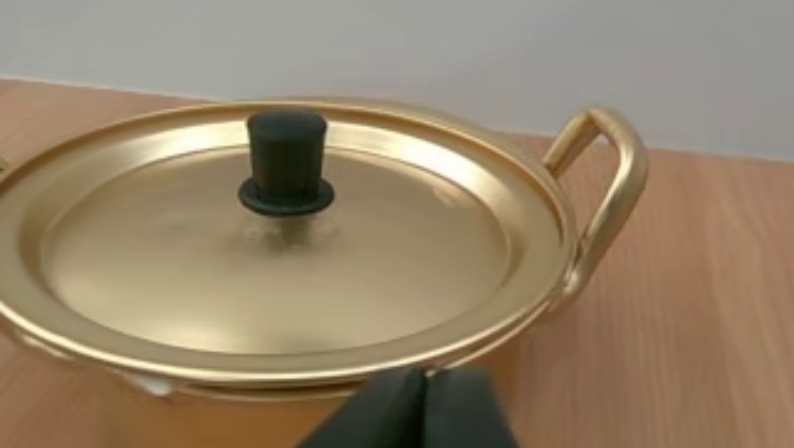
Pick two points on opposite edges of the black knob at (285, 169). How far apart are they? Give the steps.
True size ≈ 3.1 cm
Endpoints: (285, 110), (285, 216)
Size in the image = 216 - 110 = 106 px
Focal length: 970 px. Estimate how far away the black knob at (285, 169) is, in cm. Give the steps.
Distance = focal length · true size / size in the image = 970 · 3.1 / 106 = 28.4 cm
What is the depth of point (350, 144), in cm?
33.4
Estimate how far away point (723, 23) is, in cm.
47.0
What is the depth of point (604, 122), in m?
0.319
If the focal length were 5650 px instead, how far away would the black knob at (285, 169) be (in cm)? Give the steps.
Distance = focal length · true size / size in the image = 5650 · 3.1 / 106 = 165.2 cm
